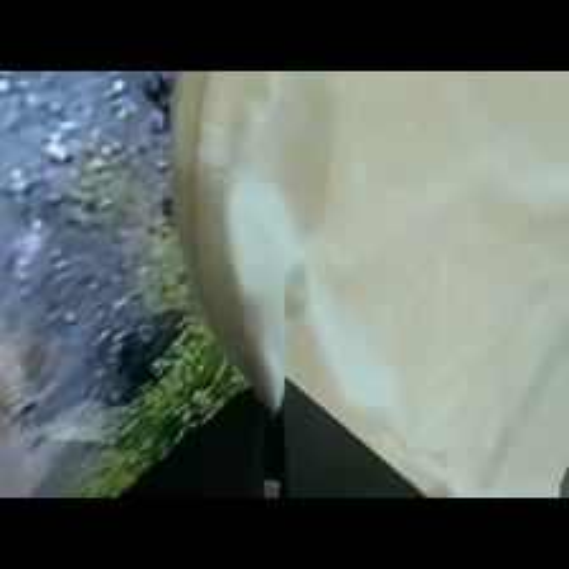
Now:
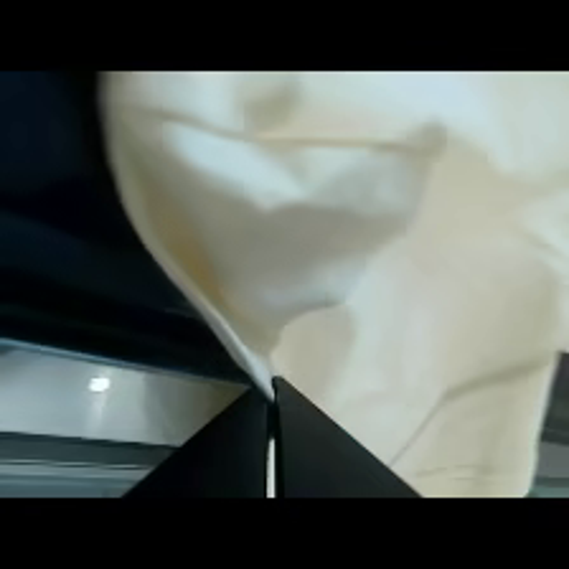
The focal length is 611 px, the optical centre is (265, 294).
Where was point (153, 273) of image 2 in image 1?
out of view
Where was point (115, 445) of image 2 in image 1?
out of view
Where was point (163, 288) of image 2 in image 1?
out of view
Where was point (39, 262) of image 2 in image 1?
out of view
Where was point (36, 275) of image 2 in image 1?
out of view
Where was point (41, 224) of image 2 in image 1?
out of view
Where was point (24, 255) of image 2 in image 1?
out of view
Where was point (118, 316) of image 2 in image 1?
out of view
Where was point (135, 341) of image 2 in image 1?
out of view
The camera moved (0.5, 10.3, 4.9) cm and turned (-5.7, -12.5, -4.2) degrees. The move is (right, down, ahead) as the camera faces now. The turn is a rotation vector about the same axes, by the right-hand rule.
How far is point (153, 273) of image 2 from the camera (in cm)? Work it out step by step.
Same point in image 1: out of view, so can't triangulate
Estimated depth ≈ 15.8 cm
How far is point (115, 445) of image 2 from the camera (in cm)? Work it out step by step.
Same point in image 1: out of view, so can't triangulate
Estimated depth ≈ 16.8 cm
